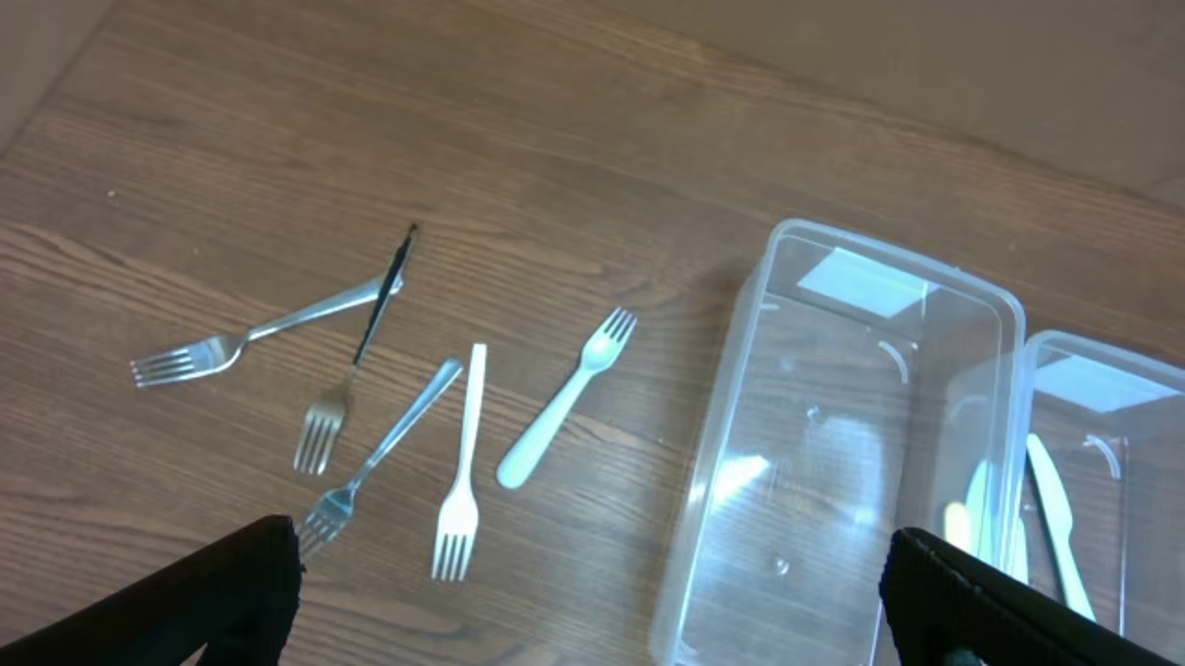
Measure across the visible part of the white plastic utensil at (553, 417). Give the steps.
True size ≈ 16.3 cm
Edges: (505, 485), (629, 312)
Apparent size = √((629 - 505)² + (485 - 312)²) = 213 px
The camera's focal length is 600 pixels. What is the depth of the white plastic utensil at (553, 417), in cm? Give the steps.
Distance = focal length · true size / apparent size = 600 · 16.3 / 213 = 45.9 cm
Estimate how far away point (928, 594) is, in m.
0.083
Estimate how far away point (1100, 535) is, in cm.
47.3
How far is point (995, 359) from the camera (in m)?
0.415
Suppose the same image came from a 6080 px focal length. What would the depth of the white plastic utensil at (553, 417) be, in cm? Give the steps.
Distance = focal length · true size / apparent size = 6080 · 16.3 / 213 = 465.3 cm
